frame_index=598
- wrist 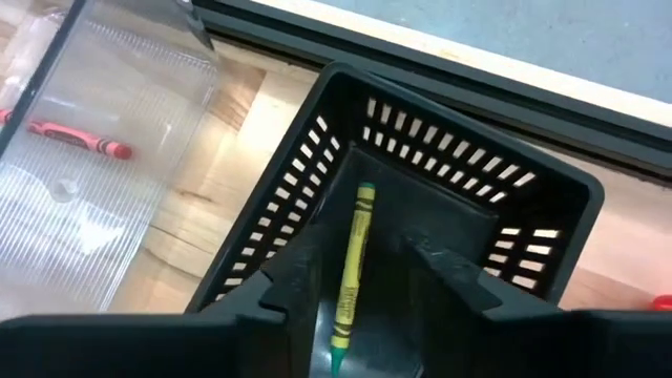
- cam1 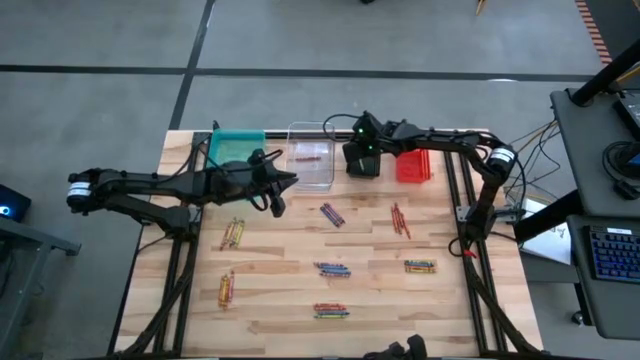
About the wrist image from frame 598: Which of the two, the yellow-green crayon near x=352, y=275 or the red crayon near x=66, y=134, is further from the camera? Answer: The farther one is the red crayon.
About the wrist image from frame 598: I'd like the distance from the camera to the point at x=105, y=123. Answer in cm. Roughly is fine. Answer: About 20 cm.
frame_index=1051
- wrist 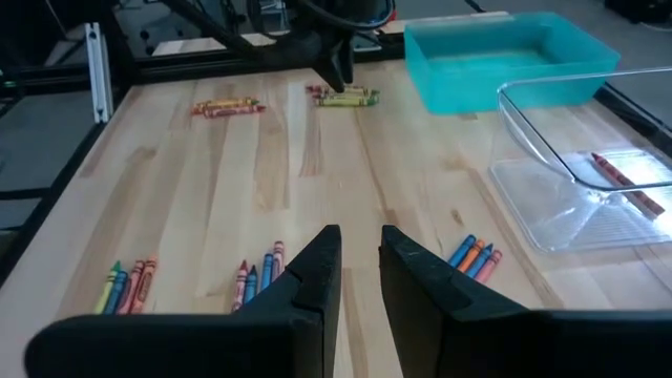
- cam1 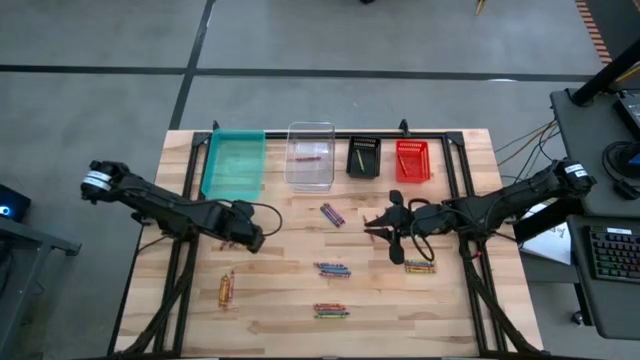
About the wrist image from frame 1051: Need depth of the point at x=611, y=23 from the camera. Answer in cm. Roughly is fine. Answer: It's 267 cm away.
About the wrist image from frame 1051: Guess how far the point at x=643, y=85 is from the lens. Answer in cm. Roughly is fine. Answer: The depth is 46 cm.
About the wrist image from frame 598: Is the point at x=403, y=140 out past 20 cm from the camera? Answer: no
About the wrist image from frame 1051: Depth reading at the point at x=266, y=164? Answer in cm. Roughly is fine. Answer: 43 cm from the camera.
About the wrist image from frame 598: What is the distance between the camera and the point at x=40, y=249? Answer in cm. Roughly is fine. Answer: Estimated at 19 cm.
